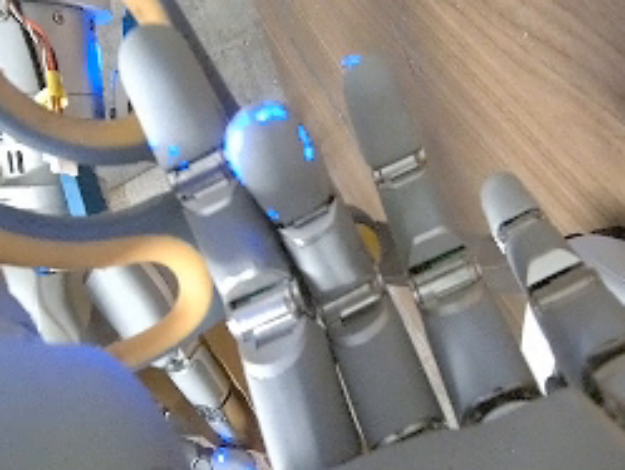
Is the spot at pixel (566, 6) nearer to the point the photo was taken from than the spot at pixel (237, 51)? yes
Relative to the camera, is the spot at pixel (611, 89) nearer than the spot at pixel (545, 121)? yes
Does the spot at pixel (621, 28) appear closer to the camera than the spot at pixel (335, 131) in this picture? yes
